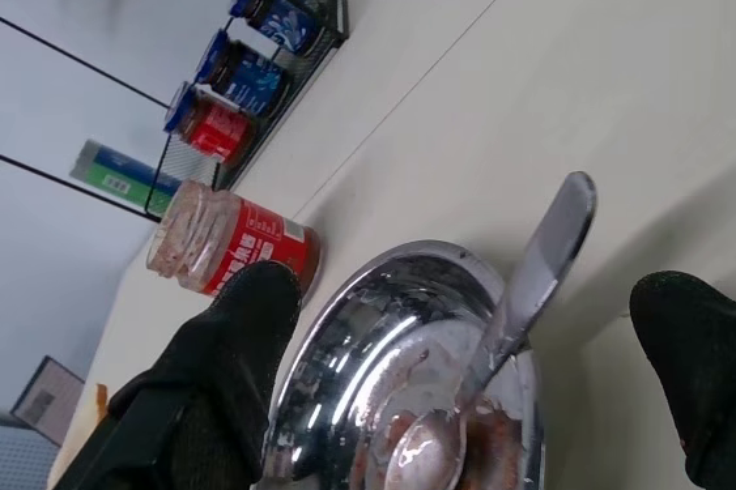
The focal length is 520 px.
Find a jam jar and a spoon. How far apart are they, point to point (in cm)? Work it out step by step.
Jam jar: pixel (239, 75), depth ≈ 49.8 cm
Spoon: pixel (428, 457), depth ≈ 15.9 cm
Gap in the image plane ≈ 29.7 cm
Depth gap = 49.8 - 15.9 = 33.9 cm
Straight-line distance = √(gap in the image plane² + depth gap²) = √(29.7² + 33.9²) = 45.1 cm
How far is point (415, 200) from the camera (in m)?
0.242
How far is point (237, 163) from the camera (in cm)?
56.2
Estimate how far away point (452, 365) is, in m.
0.172
